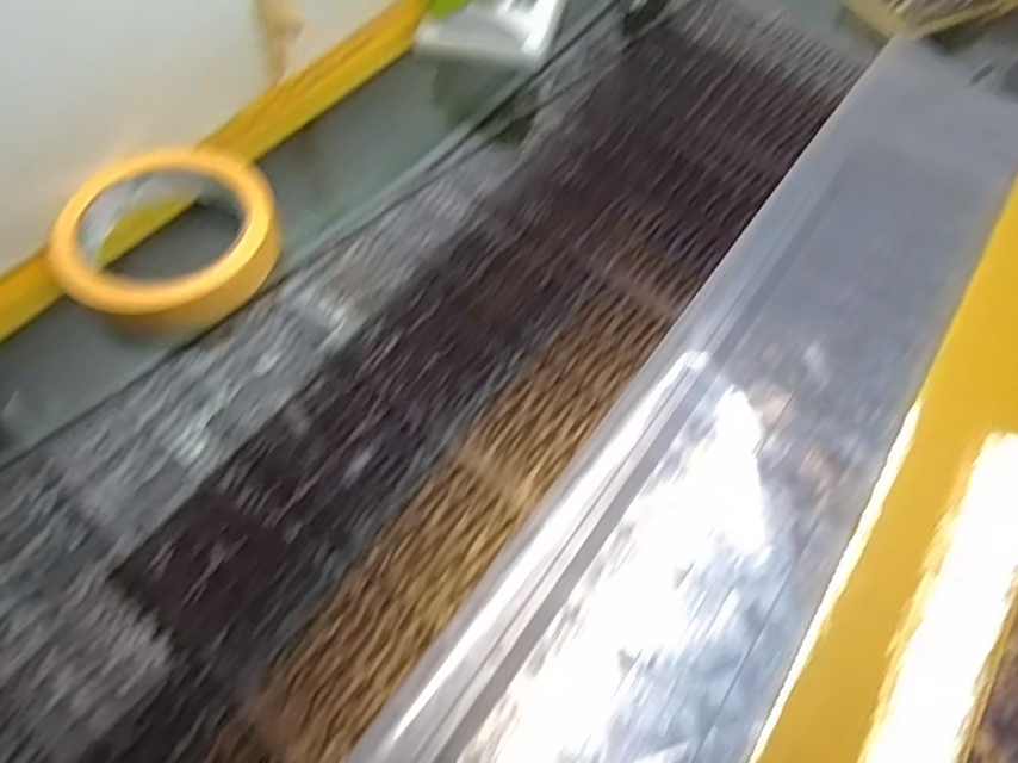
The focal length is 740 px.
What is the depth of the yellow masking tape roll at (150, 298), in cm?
35.5
